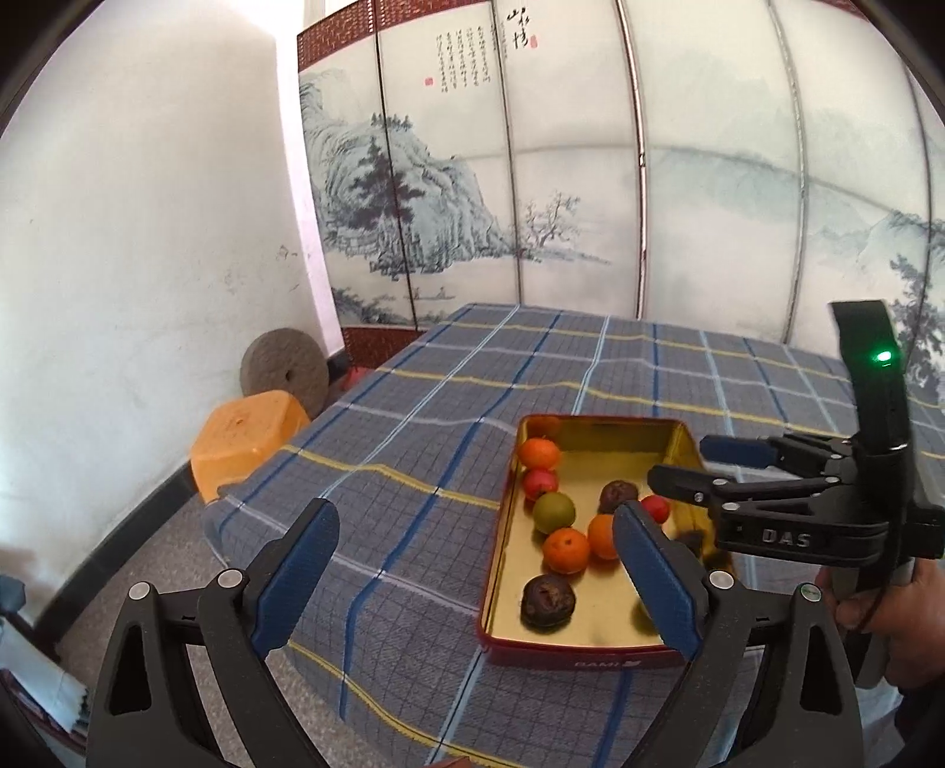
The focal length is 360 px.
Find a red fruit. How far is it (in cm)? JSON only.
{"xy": [539, 482], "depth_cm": 31.0}
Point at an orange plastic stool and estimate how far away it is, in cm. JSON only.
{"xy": [245, 443], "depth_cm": 70.5}
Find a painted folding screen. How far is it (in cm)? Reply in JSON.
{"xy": [561, 178], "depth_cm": 95.0}
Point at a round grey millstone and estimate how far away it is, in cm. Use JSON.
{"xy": [284, 373], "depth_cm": 149.2}
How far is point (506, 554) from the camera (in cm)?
27.9
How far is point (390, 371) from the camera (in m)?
0.584
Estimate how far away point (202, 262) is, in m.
1.096
